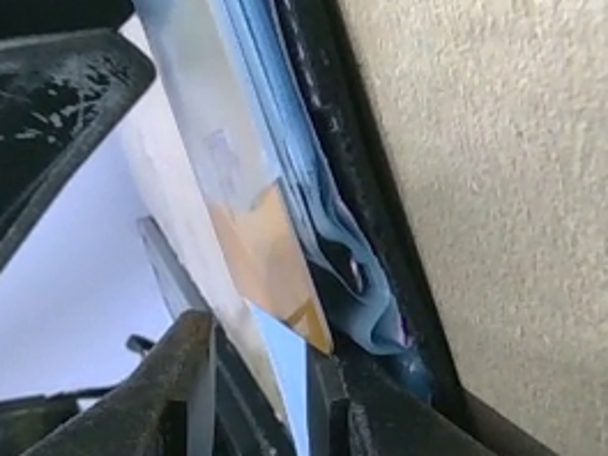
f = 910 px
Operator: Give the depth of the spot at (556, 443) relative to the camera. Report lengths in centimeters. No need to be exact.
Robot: 9 centimeters
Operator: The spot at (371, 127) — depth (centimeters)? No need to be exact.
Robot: 11 centimeters
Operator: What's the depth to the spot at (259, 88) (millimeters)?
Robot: 114 millimeters
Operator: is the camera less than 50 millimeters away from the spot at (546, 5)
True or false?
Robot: False
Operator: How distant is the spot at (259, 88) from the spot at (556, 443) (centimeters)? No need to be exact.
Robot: 5 centimeters
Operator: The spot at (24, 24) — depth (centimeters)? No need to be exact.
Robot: 20 centimeters
